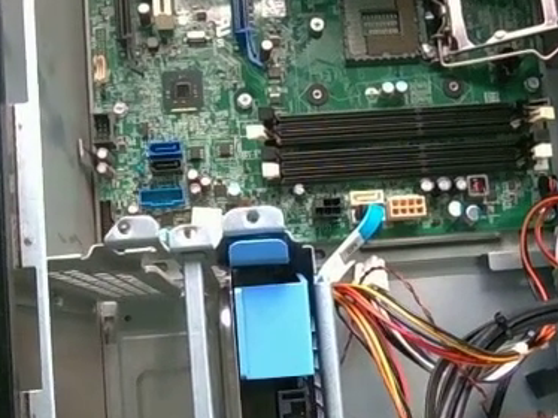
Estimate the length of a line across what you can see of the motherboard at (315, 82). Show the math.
Real size ~ 24.6 cm
Edges: (93, 82), (540, 82)
Size in pixels = 540 - 93 = 447 px
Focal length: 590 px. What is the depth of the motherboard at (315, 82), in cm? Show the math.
Distance = focal length * real size / size in pixels = 590 * 24.6 / 447 = 32.5 cm
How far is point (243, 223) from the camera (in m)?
0.168
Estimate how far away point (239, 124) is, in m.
0.319
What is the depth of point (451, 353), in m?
0.265
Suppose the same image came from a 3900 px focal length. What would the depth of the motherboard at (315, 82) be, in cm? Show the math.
Distance = focal length * real size / size in pixels = 3900 * 24.6 / 447 = 214.6 cm
